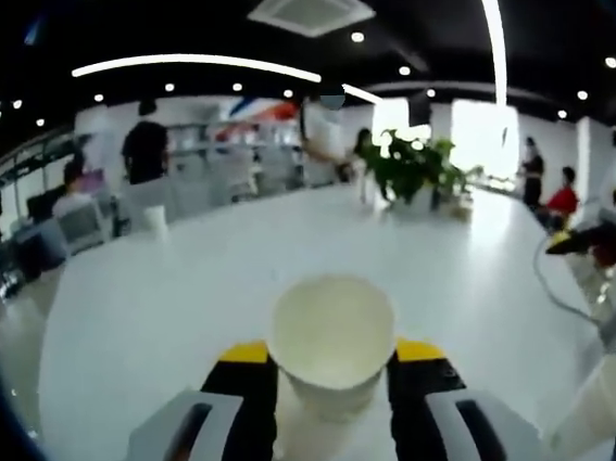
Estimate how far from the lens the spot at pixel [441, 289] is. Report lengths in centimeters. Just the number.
33.0
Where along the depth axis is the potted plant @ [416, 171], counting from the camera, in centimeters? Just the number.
63.9
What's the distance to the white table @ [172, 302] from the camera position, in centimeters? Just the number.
31.4
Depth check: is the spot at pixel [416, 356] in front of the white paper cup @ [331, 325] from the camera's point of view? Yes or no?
yes
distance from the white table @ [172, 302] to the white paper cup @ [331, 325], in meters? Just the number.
0.318
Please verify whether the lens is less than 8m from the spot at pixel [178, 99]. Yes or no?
yes
